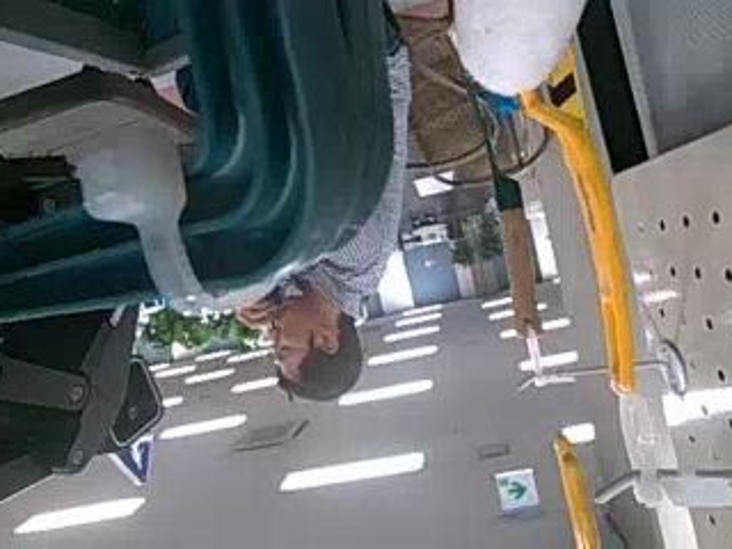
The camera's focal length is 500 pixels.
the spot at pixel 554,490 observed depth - 114.2in
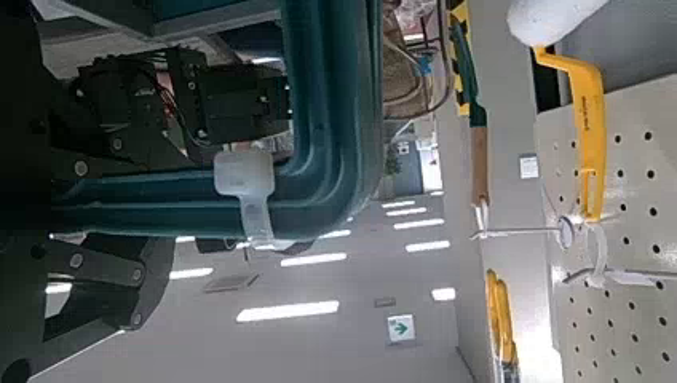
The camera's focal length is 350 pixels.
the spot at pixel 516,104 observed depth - 75.0in
